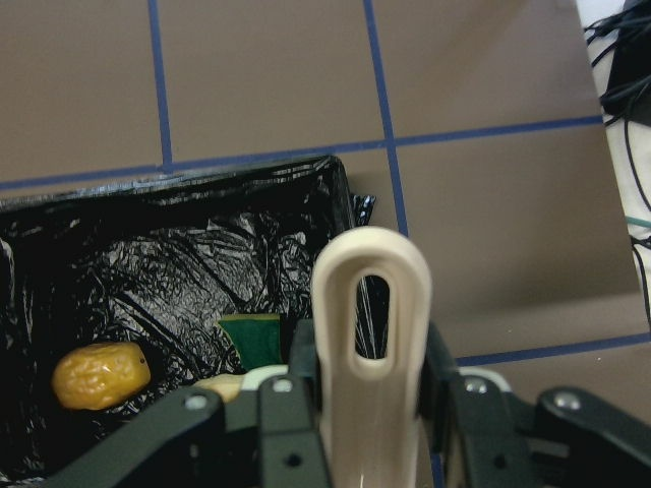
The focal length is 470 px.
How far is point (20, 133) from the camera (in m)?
0.51
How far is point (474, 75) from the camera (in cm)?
52.5
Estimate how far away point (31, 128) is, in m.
0.51
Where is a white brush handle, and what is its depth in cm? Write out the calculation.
Location: (369, 416)
Opposite edges: (318, 357), (423, 357)
Size in the image = 423 - 318 = 105 px
Real size ≈ 3.0 cm
Depth = focal length · real size / size in the image = 470 · 3.0 / 105 = 13.4 cm
